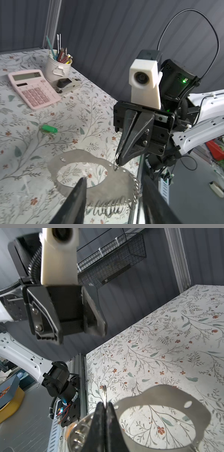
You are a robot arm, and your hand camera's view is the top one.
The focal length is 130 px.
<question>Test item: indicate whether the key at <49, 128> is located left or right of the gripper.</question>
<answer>left</answer>
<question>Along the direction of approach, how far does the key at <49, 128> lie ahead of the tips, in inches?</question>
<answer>11.0 inches</answer>
